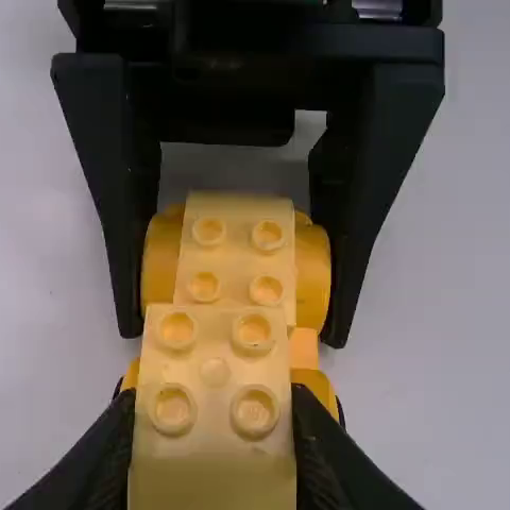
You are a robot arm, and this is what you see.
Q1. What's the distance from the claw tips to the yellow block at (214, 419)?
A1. 0.5 in

